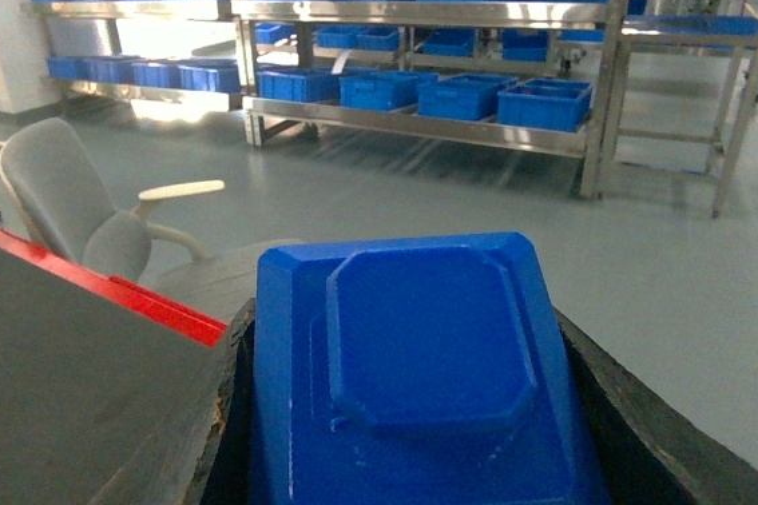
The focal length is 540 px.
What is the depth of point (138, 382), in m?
0.50
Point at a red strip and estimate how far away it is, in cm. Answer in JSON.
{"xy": [170, 314], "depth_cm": 59.7}
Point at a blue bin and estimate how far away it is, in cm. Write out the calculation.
Pixel: (411, 357)
Endpoints: (254, 369), (570, 369)
Span in pixels = 570 − 254 = 316 px
Physical span ≈ 4.3 cm
Distance from the camera = focal length × physical span / span in pixels = 540 × 4.3 / 316 = 7.3 cm
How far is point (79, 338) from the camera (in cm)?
55.9
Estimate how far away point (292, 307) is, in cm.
7.5
